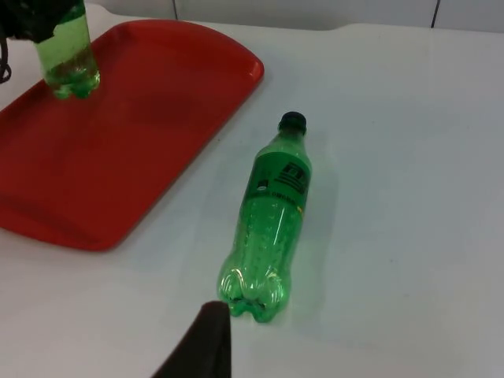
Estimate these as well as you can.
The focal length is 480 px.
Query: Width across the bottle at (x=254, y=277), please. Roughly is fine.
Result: Just about 6 centimeters.
